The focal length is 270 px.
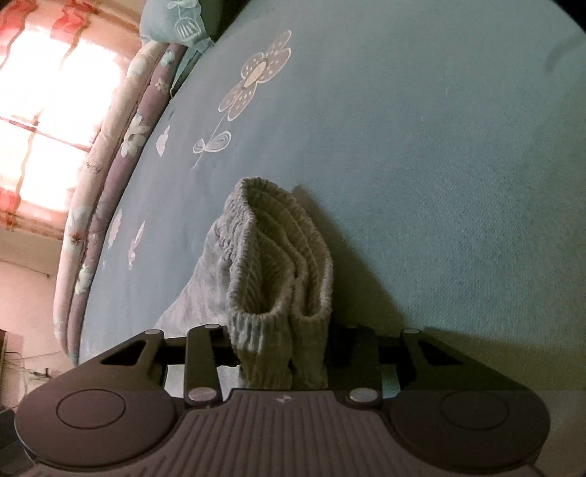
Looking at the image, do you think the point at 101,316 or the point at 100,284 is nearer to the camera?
the point at 101,316

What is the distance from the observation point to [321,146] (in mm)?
188

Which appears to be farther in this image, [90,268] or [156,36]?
[90,268]

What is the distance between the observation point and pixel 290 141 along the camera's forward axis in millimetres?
217

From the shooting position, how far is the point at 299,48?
25.5 cm

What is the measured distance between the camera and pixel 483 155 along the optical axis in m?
0.102

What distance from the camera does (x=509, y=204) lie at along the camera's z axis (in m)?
0.090

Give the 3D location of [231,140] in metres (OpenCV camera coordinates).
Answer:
(-0.061, -0.131, 0.301)

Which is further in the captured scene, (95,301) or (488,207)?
(95,301)

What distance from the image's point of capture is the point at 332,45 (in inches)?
8.37

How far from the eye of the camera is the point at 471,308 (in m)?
0.095

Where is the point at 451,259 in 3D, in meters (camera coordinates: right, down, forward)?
(0.077, 0.004, 0.107)

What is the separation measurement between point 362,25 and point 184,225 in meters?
0.312

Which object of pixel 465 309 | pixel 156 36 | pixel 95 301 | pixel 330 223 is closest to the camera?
pixel 465 309

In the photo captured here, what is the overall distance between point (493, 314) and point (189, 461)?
118 millimetres

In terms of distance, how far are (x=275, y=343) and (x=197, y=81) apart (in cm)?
68.4

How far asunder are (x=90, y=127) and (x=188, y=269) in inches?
90.99

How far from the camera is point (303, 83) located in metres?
0.229

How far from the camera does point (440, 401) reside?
0.160ft

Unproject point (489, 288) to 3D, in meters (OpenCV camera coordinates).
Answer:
(0.089, 0.016, 0.091)

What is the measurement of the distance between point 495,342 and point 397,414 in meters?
0.072

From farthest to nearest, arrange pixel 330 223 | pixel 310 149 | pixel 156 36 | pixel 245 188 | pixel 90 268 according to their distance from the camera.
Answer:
pixel 90 268
pixel 156 36
pixel 310 149
pixel 330 223
pixel 245 188

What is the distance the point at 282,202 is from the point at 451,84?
0.428 feet
